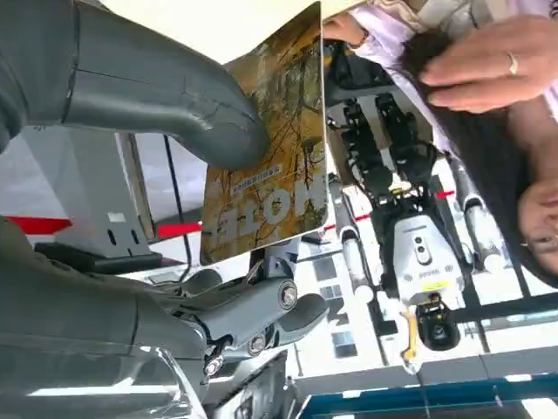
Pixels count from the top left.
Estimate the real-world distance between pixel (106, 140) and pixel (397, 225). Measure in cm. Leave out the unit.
126.8

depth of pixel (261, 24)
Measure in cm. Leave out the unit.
56.4

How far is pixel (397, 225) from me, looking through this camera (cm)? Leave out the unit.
175.4

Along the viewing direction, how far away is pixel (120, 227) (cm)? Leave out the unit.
108.2

